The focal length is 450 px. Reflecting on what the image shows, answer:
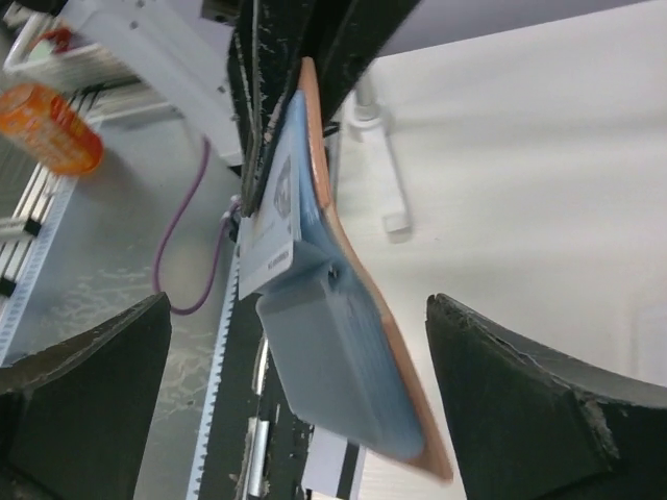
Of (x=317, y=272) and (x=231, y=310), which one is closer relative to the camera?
(x=317, y=272)

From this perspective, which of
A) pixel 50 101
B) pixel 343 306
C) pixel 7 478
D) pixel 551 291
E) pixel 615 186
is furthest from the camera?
pixel 50 101

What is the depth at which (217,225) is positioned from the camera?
61.0 cm

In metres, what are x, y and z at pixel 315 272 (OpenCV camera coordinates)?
(-0.007, 0.008, 0.156)

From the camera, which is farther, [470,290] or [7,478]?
[470,290]

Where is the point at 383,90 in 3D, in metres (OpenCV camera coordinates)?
(0.069, -0.227, 0.647)

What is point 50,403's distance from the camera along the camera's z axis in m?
0.074

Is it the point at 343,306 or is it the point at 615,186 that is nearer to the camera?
the point at 343,306

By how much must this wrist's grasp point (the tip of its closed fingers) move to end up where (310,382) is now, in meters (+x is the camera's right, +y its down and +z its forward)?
(0.003, 0.036, 0.032)

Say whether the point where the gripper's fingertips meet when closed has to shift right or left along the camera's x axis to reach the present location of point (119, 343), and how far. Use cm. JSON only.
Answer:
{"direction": "left", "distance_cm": 3.8}

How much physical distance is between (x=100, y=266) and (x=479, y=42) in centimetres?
62.6

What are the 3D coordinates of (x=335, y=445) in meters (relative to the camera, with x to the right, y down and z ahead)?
(0.001, 0.189, 0.434)

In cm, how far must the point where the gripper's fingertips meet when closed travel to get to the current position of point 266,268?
3.7

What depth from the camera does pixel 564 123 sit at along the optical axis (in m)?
0.539

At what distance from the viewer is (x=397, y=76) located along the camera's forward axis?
65.2 centimetres

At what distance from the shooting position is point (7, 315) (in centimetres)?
63.6

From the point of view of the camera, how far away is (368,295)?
0.149 meters

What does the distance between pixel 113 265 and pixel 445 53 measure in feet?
1.842

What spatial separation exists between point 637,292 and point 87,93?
95.0 cm

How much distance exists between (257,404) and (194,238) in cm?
25.3

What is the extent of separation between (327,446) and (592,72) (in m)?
0.529

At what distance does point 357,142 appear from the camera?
611 millimetres

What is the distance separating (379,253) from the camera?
20.53 inches

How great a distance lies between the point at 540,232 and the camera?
1.582 ft

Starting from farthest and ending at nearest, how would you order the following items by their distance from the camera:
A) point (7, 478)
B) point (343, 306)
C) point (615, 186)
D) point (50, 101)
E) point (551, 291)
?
point (50, 101) → point (615, 186) → point (551, 291) → point (343, 306) → point (7, 478)

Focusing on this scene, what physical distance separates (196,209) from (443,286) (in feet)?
1.183

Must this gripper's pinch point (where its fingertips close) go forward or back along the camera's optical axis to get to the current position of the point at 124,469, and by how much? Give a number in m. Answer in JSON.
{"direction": "back", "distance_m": 0.043}
